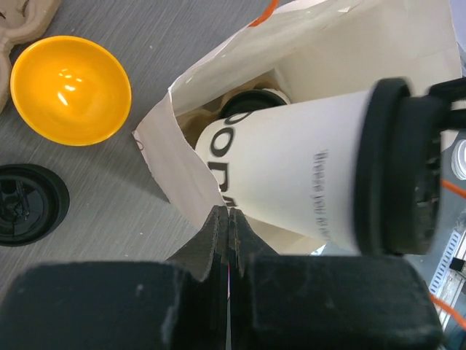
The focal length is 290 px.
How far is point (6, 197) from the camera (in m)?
0.295
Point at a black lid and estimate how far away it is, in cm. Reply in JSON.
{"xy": [34, 197], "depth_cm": 30.1}
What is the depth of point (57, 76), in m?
0.308
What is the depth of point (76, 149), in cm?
35.2
